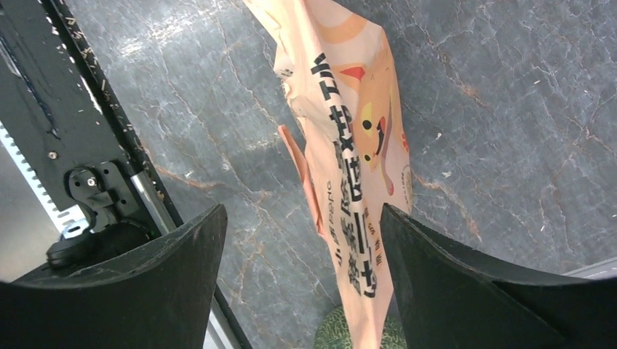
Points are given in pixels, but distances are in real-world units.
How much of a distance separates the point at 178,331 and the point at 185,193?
311mm

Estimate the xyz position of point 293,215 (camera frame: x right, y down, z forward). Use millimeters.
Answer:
(-17, 50, 386)

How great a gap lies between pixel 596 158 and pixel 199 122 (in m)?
0.46

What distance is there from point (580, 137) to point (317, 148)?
1.087 feet

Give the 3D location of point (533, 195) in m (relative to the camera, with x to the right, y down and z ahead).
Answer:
(0.273, 0.025, 0.375)

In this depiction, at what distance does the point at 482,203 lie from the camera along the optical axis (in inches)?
14.90

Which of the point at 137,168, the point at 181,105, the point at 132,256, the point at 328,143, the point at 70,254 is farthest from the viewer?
the point at 137,168

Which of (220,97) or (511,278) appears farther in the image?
(220,97)

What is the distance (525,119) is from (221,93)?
13.61 inches

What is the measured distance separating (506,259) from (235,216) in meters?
0.35

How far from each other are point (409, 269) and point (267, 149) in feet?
0.91

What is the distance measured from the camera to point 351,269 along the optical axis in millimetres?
211

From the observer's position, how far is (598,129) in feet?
1.16

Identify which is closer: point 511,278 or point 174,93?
point 511,278

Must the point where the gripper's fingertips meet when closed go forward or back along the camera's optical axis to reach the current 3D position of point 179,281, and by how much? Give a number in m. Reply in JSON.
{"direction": "back", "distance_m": 0.057}

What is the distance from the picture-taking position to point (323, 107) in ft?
0.59

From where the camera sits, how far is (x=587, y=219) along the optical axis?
381 mm

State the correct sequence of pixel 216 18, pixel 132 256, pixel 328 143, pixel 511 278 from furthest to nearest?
1. pixel 216 18
2. pixel 328 143
3. pixel 132 256
4. pixel 511 278

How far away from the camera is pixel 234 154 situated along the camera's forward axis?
0.37 meters

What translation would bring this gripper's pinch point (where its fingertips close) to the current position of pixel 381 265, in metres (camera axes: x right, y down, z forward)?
(0.055, 0.047, 0.075)

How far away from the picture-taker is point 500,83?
344 millimetres

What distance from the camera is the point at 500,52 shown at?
0.34 meters

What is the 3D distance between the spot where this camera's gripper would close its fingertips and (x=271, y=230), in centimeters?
25.1

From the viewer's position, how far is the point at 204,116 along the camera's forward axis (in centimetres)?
35.9

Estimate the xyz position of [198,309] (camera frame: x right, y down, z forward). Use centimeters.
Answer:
(-3.8, 4.7, 11.0)

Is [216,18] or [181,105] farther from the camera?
[181,105]

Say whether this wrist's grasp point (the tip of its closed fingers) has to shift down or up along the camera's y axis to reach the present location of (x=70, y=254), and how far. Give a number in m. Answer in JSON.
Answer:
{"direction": "down", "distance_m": 0.050}
